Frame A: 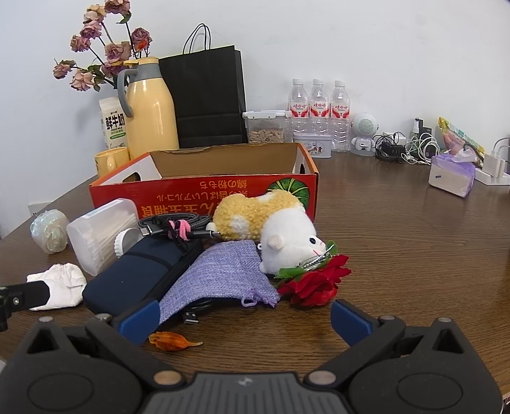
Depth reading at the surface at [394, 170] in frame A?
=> 597 mm
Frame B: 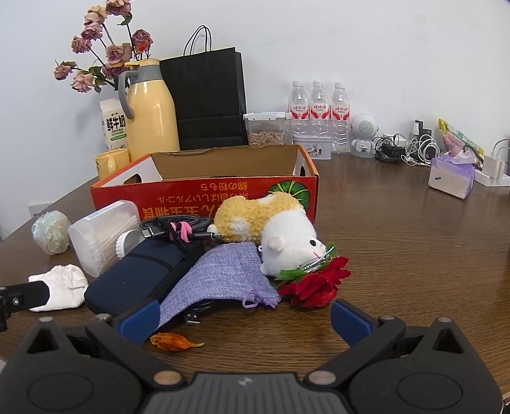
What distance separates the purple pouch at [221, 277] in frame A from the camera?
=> 218 mm
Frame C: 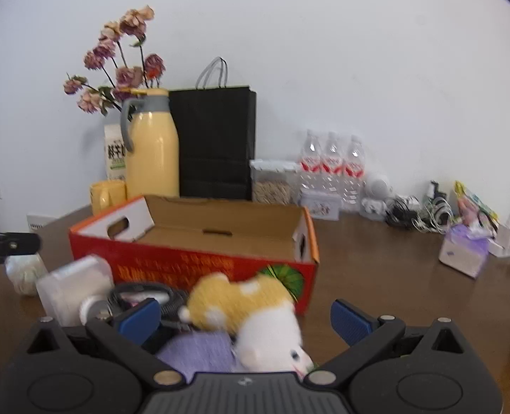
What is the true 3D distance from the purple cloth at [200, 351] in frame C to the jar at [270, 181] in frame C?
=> 516 mm
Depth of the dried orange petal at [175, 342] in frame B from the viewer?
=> 170 mm
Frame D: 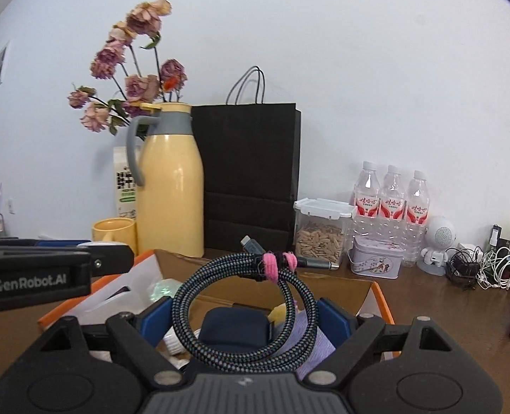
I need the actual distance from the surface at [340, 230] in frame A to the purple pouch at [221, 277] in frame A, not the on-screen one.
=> 183 mm
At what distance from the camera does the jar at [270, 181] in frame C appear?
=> 669 mm
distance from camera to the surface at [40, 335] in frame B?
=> 58 mm
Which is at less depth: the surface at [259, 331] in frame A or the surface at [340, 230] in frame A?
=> the surface at [259, 331] in frame A
